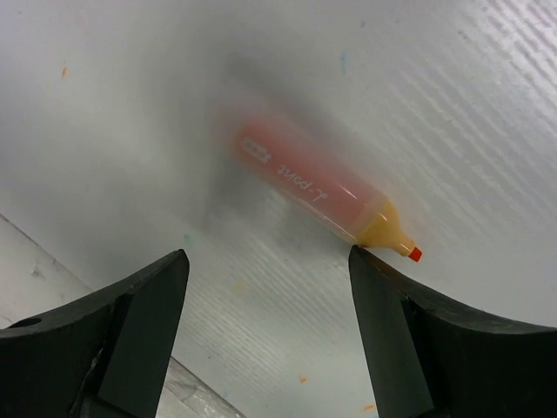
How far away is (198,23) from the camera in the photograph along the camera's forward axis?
12.9 centimetres

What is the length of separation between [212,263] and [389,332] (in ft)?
0.33

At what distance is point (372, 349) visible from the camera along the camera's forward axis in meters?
0.12

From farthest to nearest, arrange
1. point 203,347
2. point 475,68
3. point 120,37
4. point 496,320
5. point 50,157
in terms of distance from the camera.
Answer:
point 203,347, point 50,157, point 120,37, point 475,68, point 496,320

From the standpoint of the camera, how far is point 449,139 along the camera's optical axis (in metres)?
0.12

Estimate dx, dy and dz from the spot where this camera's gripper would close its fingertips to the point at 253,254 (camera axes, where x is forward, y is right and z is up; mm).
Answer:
(15, -7, -1)

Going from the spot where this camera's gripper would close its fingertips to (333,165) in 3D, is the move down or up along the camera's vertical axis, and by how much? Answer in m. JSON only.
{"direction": "up", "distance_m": 0.037}

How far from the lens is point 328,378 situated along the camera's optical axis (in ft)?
0.61

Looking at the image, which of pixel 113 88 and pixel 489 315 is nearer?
pixel 489 315

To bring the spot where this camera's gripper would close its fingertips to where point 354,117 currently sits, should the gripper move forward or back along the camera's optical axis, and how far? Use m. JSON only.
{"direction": "back", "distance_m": 0.020}

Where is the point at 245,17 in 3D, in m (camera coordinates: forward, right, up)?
(0.124, -0.013, 0.071)

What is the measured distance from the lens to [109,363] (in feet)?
0.27

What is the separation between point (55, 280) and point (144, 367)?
13.5 centimetres

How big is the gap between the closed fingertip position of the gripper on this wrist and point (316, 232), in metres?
0.02

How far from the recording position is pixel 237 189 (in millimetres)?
153

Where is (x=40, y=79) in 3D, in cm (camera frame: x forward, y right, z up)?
(15.3, -10.8, 5.9)

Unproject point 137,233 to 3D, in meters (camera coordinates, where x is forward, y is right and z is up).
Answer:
(0.176, -0.073, -0.011)

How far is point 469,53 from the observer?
0.372 ft

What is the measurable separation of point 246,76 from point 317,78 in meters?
0.03

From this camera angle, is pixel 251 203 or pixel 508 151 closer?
pixel 508 151

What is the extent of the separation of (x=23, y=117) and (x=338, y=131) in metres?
0.15

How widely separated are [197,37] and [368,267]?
107 millimetres

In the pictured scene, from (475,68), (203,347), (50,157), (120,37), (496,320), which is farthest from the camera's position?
(203,347)

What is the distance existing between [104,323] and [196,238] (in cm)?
9.0

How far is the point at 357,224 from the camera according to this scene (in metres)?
0.14

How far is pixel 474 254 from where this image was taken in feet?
0.46

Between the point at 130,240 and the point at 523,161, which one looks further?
the point at 130,240
